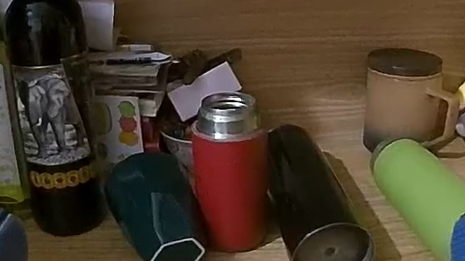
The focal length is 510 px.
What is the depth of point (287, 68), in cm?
61.6
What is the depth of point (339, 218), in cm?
35.7
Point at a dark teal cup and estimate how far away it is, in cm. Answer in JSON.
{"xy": [150, 196], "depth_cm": 39.0}
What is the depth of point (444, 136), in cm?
52.8
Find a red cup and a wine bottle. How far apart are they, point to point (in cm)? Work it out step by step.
Red cup: pixel (229, 140), depth ≈ 38.4 cm
Wine bottle: pixel (43, 20), depth ≈ 38.7 cm
Gap in the image plane ≈ 17.6 cm
Depth gap = 38.7 − 38.4 = 0.3 cm
Straight-line distance = √(gap in the image plane² + depth gap²) = √(17.6² + 0.3²) = 17.6 cm
